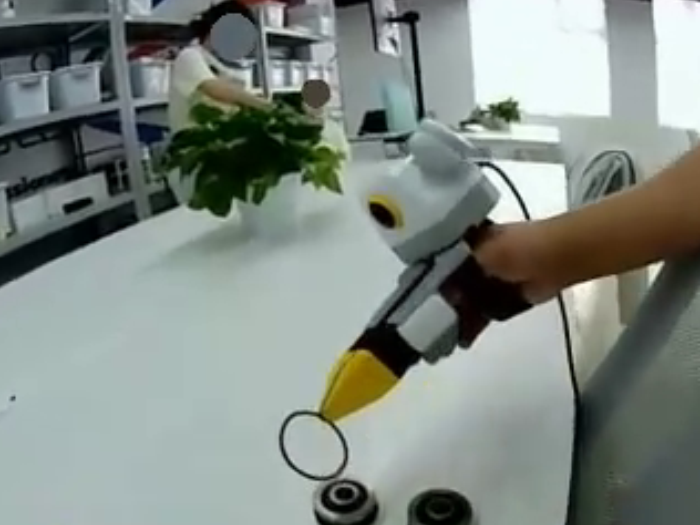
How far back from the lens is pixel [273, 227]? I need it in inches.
38.5in

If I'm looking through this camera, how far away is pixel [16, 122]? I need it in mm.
1710mm

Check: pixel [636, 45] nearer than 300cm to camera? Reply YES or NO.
NO

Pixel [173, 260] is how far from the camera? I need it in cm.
90.1cm

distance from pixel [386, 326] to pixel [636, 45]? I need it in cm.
616.2cm

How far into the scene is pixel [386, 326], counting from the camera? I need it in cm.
28.0cm

